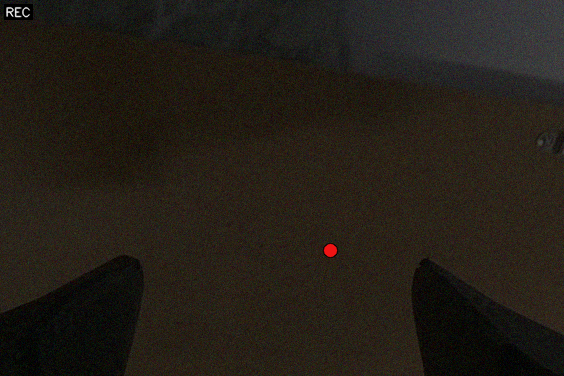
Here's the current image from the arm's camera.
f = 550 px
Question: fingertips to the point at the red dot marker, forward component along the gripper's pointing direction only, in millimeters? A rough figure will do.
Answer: approx. 39 mm

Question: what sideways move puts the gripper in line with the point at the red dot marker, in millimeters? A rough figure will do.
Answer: 19 mm right

